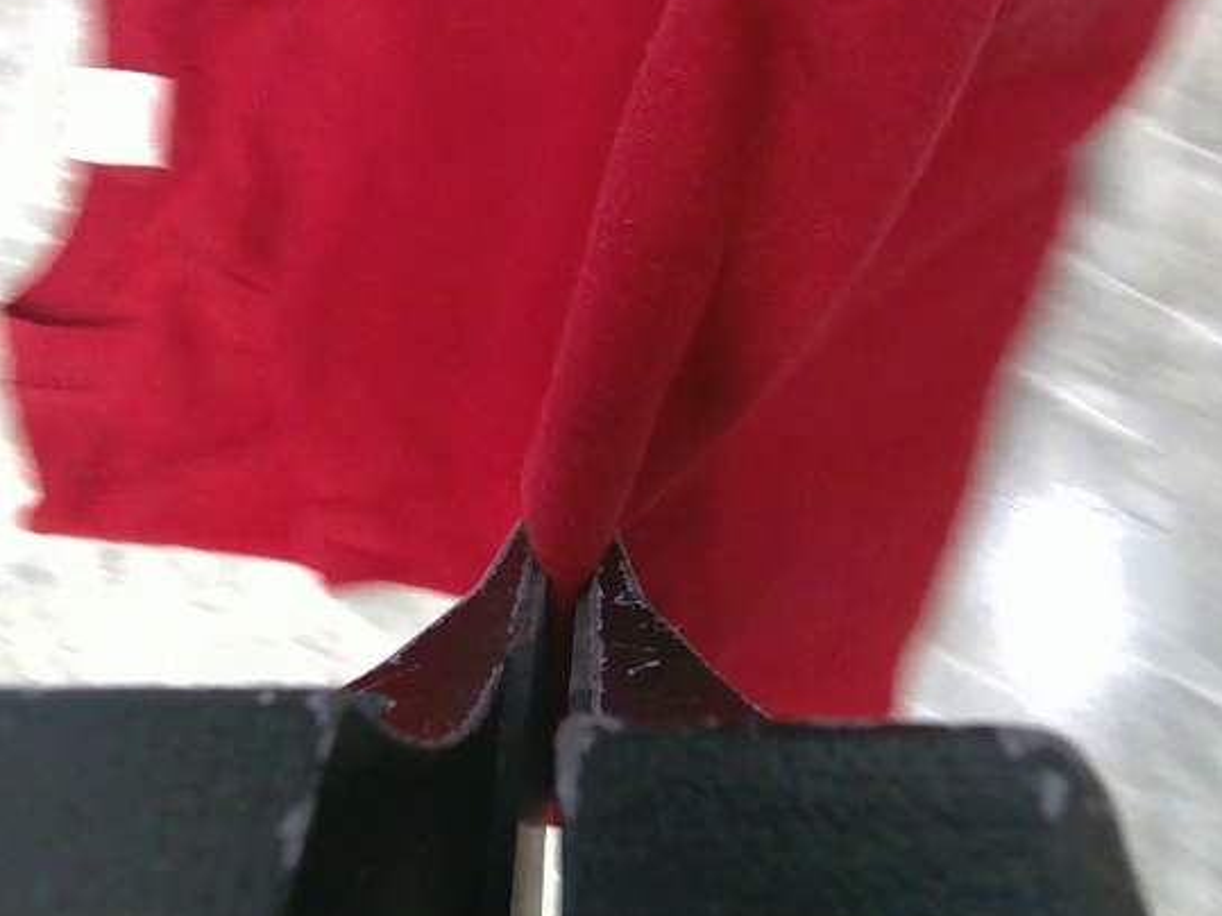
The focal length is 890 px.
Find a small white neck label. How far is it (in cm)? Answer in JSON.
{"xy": [112, 107], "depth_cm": 26.5}
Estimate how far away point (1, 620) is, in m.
0.287
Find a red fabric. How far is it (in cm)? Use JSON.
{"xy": [404, 300], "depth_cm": 24.5}
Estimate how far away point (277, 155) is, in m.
0.248
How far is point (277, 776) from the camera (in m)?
0.032
